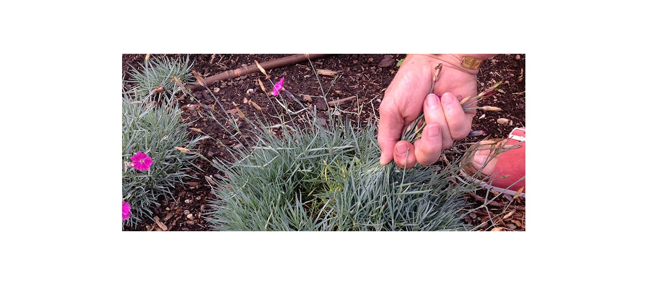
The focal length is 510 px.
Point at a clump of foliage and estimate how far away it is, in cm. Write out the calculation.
Position in the image: (328, 183)
Edge pixels: (214, 165), (472, 187)
Apparent size = sqrt((472 - 214)**2 + (187 - 165)**2) = 259 px
True size ~ 30.0 cm
Depth = focal length * true size / apparent size = 510 * 30.0 / 259 = 59.1 cm
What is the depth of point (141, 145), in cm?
61.9
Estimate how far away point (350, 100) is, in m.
0.67
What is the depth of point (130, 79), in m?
0.63
